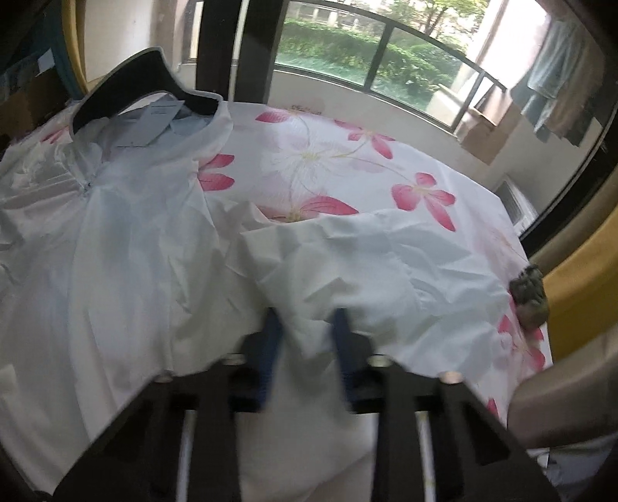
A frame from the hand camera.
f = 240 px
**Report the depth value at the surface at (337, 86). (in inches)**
49.8 in.

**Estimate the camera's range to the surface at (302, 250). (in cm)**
14.0 cm.

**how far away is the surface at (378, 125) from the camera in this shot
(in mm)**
1403 mm.

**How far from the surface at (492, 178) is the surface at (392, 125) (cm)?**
91.0 cm.

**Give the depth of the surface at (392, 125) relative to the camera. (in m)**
1.378 m.

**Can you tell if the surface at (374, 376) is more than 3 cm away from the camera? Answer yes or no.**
Yes.

